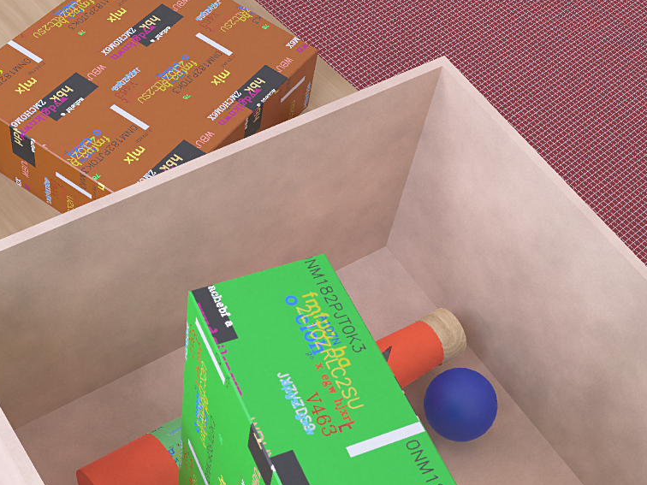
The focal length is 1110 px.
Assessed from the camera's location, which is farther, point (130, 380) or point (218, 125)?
point (218, 125)

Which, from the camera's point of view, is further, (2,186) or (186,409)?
(2,186)

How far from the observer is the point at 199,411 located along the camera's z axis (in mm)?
455

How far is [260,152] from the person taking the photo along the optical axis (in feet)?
1.834

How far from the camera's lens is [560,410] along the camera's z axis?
0.641 m

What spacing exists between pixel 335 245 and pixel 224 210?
4.94 inches

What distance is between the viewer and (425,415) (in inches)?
25.40

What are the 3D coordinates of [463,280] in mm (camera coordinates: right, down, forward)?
(85, 23, 672)

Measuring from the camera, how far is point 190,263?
60.0 centimetres

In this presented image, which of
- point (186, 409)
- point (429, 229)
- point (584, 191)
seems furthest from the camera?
point (584, 191)

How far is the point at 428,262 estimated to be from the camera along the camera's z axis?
2.290 feet

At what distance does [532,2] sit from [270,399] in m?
1.743

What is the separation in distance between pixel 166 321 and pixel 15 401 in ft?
0.306

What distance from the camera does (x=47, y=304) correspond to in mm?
547

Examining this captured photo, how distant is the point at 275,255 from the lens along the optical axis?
65.2cm

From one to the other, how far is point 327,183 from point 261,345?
229 mm

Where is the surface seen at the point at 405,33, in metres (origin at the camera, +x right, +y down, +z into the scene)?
(0.141, -0.361, 1.922)

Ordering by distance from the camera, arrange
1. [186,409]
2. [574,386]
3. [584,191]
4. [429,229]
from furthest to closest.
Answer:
[584,191]
[429,229]
[574,386]
[186,409]

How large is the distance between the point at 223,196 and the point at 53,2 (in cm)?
34.0

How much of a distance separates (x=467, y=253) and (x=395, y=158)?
2.77 inches

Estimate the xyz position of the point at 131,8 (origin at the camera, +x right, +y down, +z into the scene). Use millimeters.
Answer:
(-131, -159, 756)

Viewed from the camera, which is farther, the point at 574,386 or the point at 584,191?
the point at 584,191

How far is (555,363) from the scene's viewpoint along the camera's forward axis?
626 millimetres
